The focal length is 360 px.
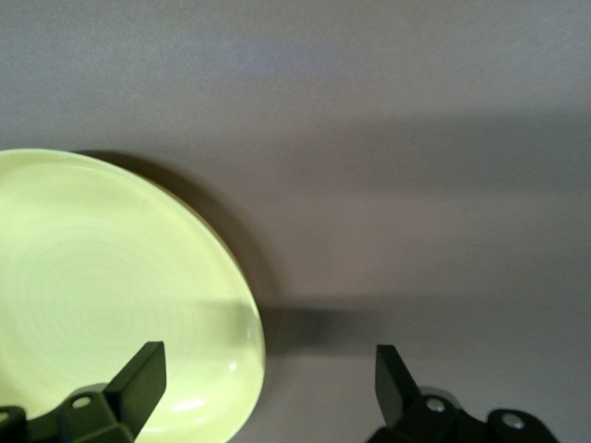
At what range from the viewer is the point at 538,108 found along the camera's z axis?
0.135 meters

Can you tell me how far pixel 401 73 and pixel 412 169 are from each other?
0.124ft

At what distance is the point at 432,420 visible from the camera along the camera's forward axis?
98mm

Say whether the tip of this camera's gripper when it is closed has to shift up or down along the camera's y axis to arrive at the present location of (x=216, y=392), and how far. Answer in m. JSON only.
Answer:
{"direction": "down", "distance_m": 0.033}

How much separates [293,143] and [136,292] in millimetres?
109

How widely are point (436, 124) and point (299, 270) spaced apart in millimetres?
87

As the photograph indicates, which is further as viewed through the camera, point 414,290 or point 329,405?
point 329,405

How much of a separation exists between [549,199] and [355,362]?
116 mm

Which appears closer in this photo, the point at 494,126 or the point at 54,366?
the point at 494,126

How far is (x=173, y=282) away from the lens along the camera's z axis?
0.175m

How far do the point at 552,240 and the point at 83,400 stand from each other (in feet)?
0.604

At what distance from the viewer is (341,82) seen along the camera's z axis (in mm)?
140

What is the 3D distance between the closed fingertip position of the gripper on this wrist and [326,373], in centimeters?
4.0

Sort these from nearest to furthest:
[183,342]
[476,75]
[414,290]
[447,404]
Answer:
[447,404], [476,75], [414,290], [183,342]

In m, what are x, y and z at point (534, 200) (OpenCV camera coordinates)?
(0.098, -0.009, 0.147)

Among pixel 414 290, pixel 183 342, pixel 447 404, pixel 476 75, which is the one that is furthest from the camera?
pixel 183 342

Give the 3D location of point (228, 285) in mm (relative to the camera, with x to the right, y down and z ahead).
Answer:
(-33, 30, 171)

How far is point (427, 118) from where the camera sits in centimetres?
14.1

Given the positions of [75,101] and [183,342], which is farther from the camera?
[183,342]

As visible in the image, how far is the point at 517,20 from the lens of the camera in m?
0.127

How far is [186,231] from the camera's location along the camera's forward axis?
0.164 metres

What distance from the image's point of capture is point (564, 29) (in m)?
0.126

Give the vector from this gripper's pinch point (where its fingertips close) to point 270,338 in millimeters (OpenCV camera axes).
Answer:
(-3, 0, 20)

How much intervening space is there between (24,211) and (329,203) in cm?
14.6

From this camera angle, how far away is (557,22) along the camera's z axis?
0.412 ft

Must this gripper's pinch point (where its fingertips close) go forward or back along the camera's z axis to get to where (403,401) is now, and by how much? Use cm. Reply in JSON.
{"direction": "back", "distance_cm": 5.0}

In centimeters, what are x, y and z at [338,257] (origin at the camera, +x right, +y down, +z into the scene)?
(1.9, 1.6, 16.5)
